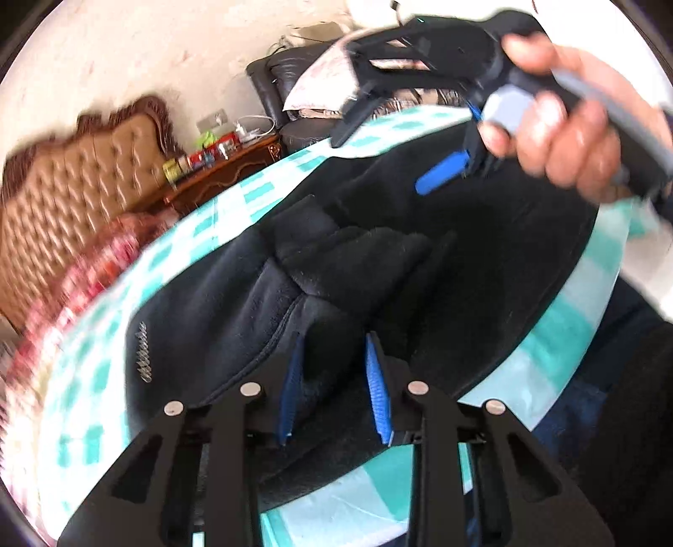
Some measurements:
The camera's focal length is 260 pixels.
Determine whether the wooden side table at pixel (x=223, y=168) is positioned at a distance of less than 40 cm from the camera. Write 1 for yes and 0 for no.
0
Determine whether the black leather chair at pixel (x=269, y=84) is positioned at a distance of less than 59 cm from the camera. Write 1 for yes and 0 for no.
0
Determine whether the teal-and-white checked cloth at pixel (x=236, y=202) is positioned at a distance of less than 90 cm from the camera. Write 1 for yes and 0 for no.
1
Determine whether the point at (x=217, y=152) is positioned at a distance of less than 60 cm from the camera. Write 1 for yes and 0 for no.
0
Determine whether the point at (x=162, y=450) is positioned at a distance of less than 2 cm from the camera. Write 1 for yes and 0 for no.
0
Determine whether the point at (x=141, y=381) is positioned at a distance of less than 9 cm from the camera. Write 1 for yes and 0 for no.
0
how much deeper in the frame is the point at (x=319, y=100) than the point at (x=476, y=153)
57.9 cm.
